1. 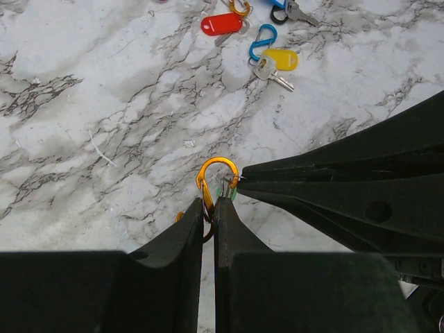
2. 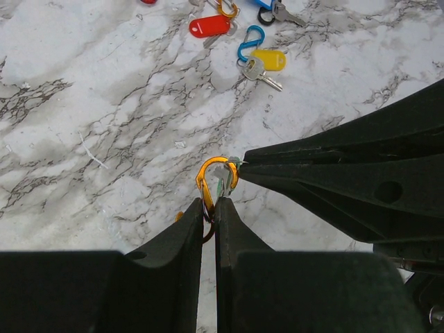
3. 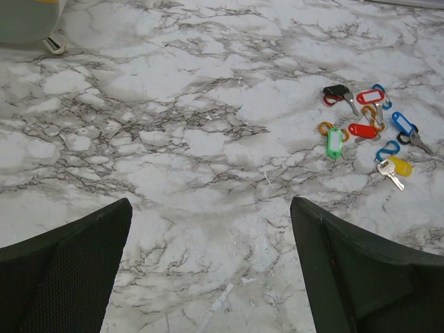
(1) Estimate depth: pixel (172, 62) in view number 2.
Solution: 28.8 cm
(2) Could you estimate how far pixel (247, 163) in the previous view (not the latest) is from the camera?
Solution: 15.0 cm
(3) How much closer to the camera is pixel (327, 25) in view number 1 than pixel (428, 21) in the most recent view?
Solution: 25.8 cm
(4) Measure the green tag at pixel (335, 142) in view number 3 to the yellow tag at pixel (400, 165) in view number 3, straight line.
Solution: 11.0 cm
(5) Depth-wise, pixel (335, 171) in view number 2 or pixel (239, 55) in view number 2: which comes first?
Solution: pixel (335, 171) in view number 2
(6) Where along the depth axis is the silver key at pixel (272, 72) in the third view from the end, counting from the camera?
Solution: 30.6 cm
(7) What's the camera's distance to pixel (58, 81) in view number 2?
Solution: 25.2 cm
